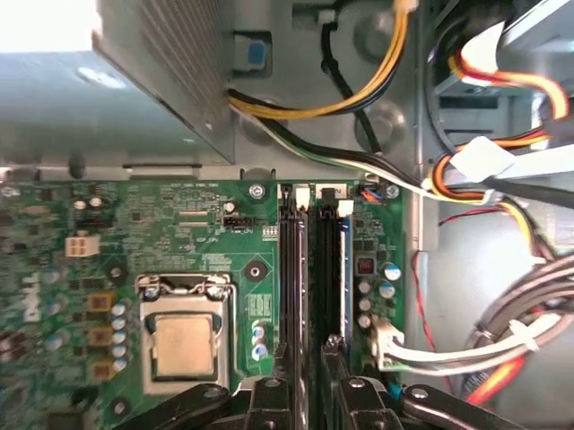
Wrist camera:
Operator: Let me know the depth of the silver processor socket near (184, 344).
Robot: 18.8 cm
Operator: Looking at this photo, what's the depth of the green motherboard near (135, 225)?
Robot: 19.1 cm
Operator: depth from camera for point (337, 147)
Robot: 20.2 cm
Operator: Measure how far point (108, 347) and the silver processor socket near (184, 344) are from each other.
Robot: 4.2 cm
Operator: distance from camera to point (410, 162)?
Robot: 20.3 cm
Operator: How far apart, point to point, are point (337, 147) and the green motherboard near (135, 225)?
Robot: 11.9 cm
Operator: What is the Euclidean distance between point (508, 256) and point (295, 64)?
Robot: 16.8 cm
